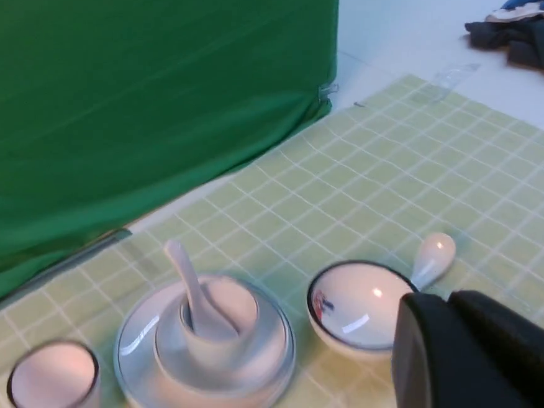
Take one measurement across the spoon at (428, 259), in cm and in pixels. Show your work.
Real size ≈ 3.8 cm
Edge pixels: (417, 253), (446, 270)
Size in pixels = √((446 - 417)² + (270 - 253)²) = 34 px
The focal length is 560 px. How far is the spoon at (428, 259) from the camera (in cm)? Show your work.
Distance from the camera = focal length × real size / size in pixels = 560 × 3.8 / 34 = 62.6 cm
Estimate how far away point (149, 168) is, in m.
0.69
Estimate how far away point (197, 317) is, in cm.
49.7
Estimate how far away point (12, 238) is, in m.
0.61
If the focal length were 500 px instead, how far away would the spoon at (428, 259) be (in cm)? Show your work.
Distance from the camera = focal length × real size / size in pixels = 500 × 3.8 / 34 = 55.9 cm
